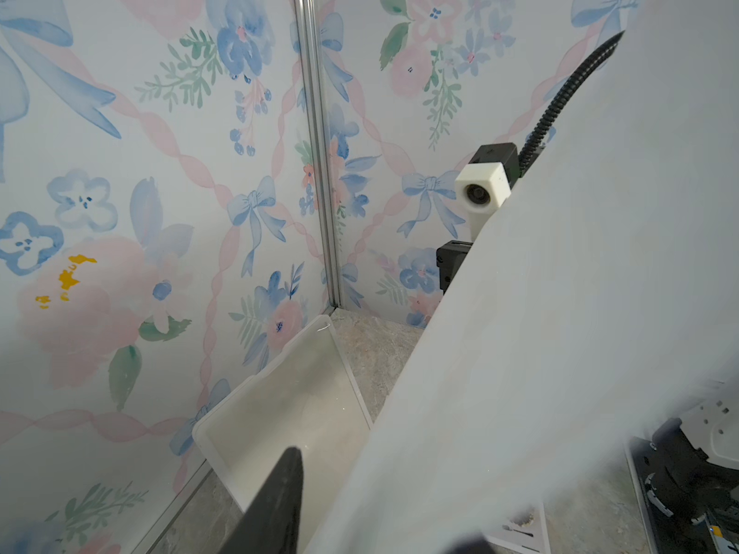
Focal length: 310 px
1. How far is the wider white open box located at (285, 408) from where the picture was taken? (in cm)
About 41.8 cm.
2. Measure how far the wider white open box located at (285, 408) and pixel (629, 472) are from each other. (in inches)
About 24.4 in.
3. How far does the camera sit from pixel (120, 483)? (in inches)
About 17.9 in.
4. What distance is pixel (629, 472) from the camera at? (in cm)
About 56.8 cm.
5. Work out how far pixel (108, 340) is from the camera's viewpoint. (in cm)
About 41.3 cm.
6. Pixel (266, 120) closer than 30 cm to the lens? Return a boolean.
False
